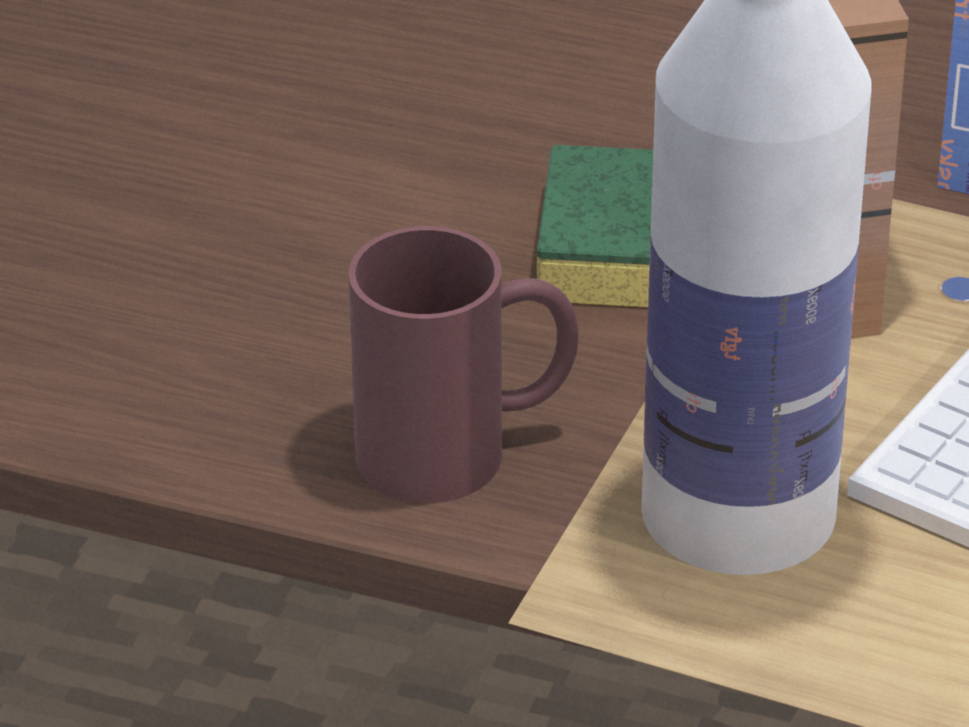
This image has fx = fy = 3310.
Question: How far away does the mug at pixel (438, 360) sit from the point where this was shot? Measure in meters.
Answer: 1.45 meters from the camera.

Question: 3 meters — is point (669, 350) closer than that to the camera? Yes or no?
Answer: Yes.

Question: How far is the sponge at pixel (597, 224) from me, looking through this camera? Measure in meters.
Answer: The sponge at pixel (597, 224) sits about 1.61 meters away.

